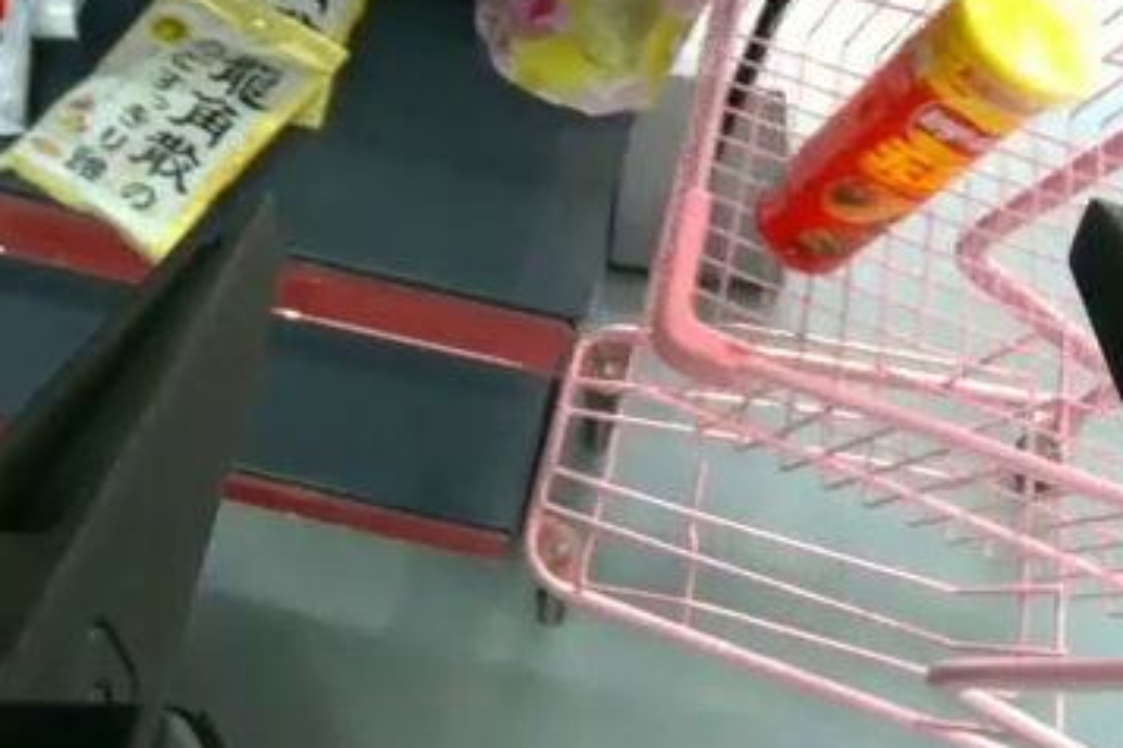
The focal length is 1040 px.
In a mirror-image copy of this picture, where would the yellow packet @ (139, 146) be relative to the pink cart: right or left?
right
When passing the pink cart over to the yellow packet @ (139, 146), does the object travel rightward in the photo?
no
